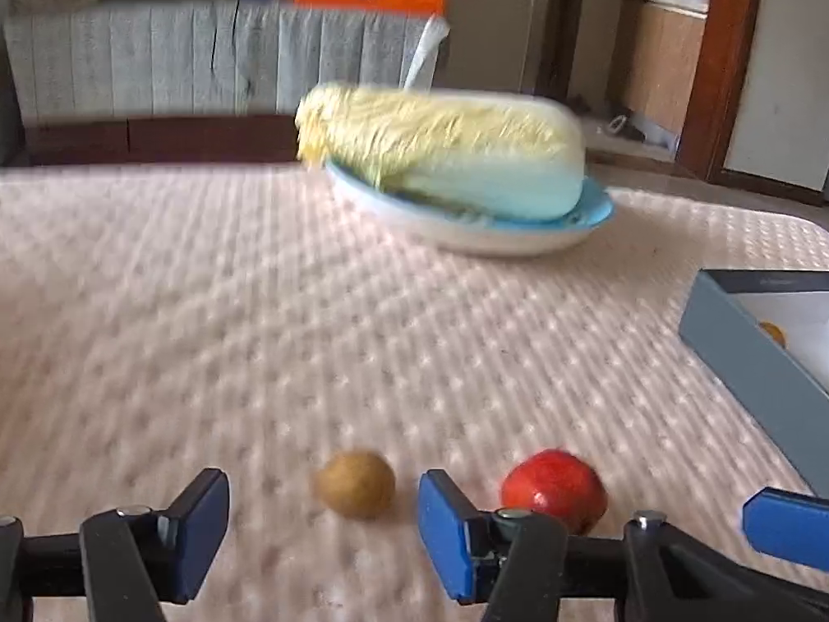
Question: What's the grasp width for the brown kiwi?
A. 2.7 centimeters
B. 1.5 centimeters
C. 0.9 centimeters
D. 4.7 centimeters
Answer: A. 2.7 centimeters

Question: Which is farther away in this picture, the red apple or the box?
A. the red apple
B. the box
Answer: B. the box

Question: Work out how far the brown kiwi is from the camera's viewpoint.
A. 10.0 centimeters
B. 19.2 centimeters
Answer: B. 19.2 centimeters

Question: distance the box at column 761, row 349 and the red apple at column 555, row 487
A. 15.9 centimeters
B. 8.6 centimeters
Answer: A. 15.9 centimeters

